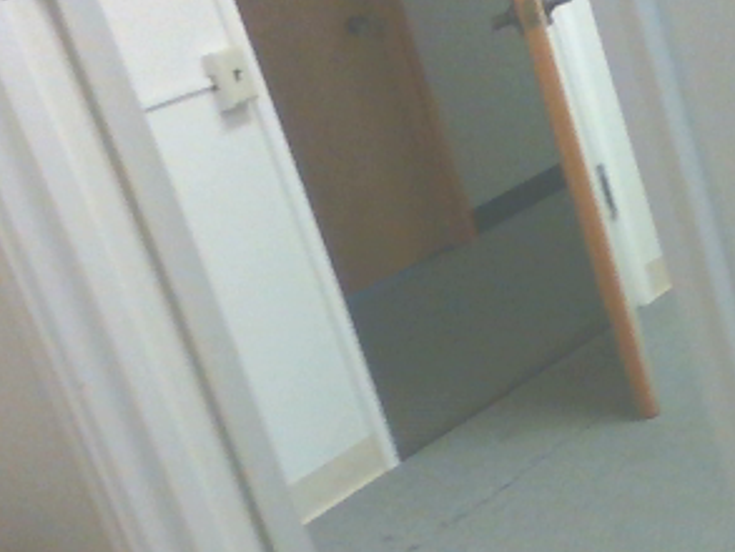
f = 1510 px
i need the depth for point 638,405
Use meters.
3.945 m
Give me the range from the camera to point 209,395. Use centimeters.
213.7 cm
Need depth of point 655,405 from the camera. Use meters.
3.887 m
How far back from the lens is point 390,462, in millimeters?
4264 mm
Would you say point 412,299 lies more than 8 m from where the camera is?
No
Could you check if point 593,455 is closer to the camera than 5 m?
Yes
